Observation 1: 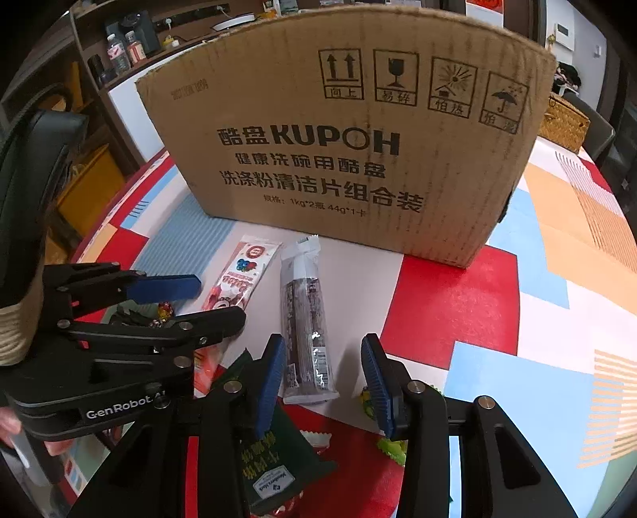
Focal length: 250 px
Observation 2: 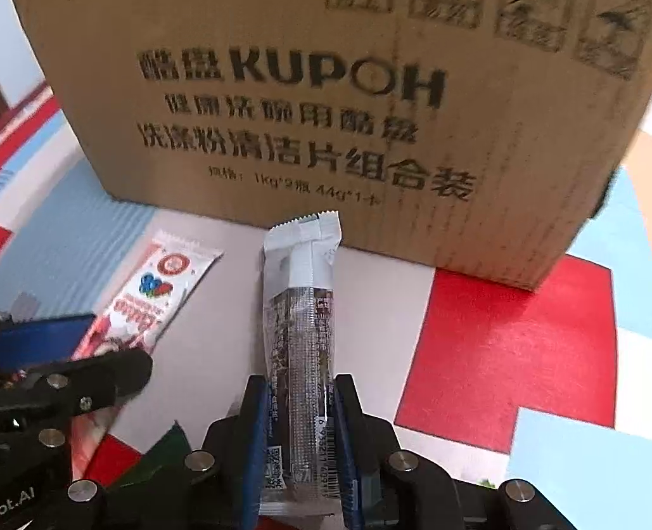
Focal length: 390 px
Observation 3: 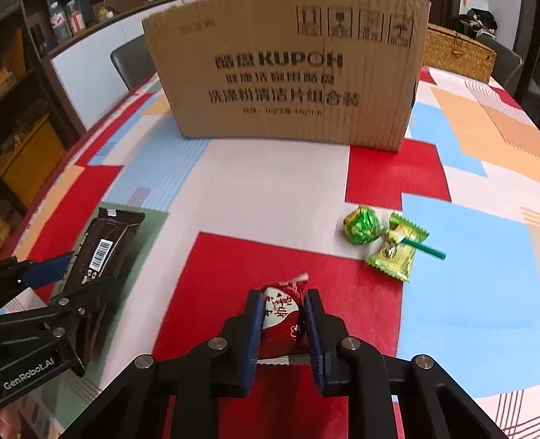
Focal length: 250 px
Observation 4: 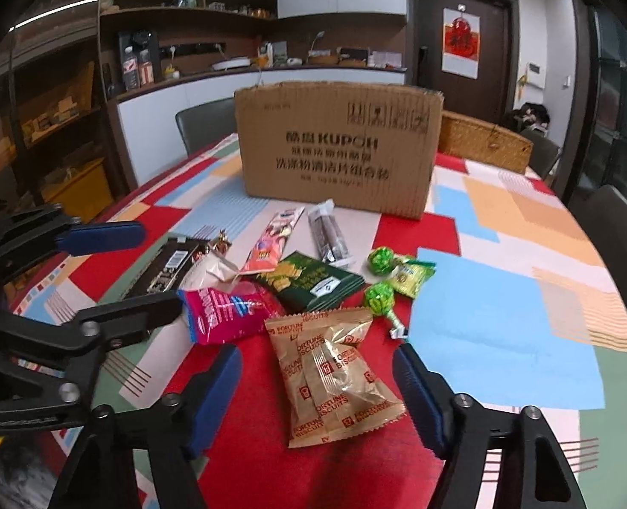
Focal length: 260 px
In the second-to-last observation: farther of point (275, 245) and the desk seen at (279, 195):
desk seen at (279, 195)
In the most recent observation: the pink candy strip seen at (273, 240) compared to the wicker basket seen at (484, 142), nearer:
pink candy strip
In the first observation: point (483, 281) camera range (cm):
15
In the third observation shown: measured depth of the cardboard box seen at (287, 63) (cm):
16
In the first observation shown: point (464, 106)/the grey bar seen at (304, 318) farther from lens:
grey bar seen at (304, 318)
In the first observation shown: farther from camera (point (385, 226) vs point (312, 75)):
point (385, 226)
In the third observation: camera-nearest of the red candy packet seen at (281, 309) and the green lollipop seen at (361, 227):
red candy packet
